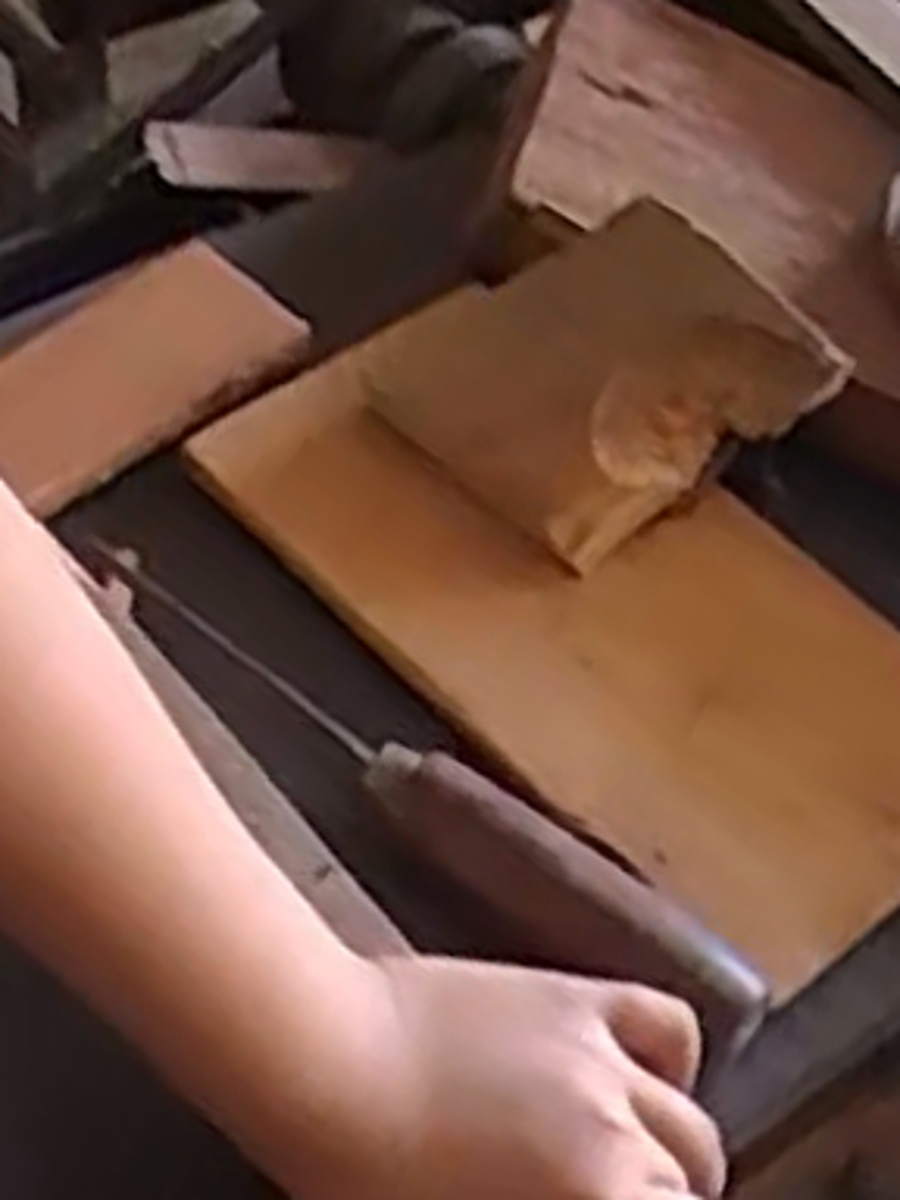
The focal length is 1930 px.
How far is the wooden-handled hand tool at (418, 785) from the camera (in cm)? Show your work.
Opposite edges: (77, 545), (762, 1012)
Actual size parallel to the image plane ≈ 25.3 cm
Apparent size = √((762 - 77)² + (1012 - 545)²) = 829 px
Depth = focal length × actual size / apparent size = 1930 × 25.3 / 829 = 58.9 cm
